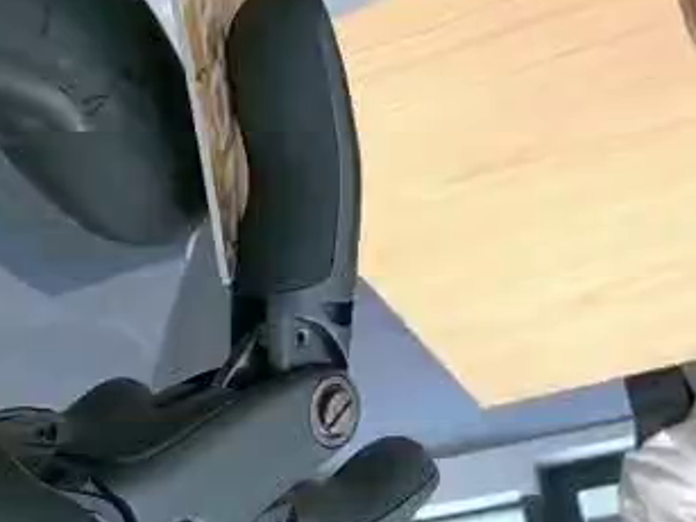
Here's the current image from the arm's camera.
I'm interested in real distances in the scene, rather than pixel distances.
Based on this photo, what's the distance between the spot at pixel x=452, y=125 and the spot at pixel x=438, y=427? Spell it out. nine feet
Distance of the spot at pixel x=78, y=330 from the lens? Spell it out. seven feet
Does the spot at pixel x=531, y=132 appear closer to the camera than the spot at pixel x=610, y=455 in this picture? yes
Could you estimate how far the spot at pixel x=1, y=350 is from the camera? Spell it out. seven feet
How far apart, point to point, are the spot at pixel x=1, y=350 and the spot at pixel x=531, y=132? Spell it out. seven feet
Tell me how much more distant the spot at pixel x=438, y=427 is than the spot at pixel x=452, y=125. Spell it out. nine feet
